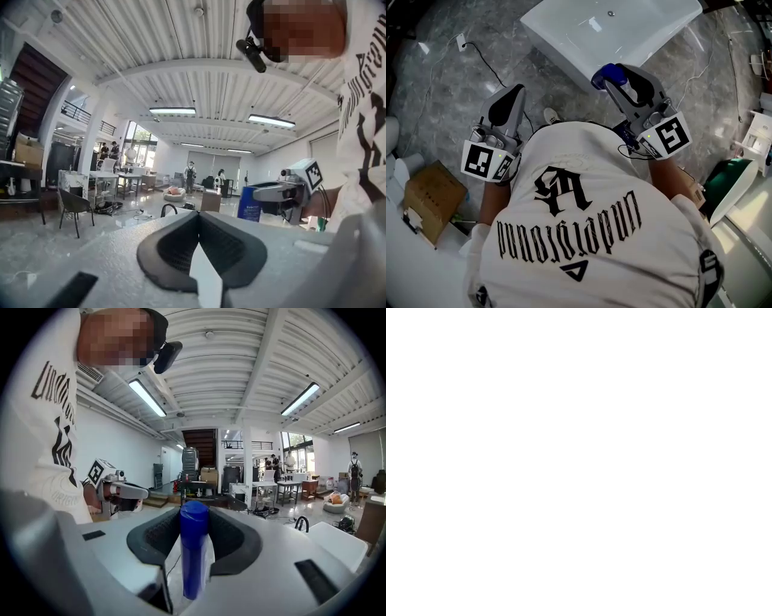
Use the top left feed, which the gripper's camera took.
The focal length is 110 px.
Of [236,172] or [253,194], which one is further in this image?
[236,172]

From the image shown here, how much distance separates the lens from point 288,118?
7.556 feet

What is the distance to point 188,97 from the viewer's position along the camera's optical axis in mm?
2474

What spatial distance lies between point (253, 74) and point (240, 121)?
187.8cm

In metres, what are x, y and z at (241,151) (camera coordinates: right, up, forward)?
(2.382, 0.138, 5.008)

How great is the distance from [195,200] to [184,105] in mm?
3607

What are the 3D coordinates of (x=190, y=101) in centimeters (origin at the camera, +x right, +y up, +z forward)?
(-8.0, 135.1, 263.6)

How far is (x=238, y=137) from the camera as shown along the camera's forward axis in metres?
4.398

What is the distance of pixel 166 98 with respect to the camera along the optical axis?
8.491ft

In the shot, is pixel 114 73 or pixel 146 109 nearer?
pixel 114 73

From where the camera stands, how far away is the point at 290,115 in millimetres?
2169

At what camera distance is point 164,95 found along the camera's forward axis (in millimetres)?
2472

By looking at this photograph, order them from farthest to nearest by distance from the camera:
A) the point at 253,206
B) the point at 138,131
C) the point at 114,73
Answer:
the point at 138,131 → the point at 114,73 → the point at 253,206

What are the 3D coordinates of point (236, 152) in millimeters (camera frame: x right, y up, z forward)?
(2192, 67, 5189)

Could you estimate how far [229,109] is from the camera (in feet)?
8.615

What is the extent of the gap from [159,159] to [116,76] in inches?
176.51

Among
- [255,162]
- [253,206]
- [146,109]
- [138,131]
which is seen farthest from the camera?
[138,131]

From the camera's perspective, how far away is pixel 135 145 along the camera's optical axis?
565.8 cm

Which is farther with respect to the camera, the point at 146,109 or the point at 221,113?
the point at 146,109

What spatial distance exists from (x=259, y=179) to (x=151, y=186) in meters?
5.302

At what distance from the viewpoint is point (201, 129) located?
439.3 centimetres

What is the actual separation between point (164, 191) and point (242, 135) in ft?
13.030

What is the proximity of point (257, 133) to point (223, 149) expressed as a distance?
6.796 feet
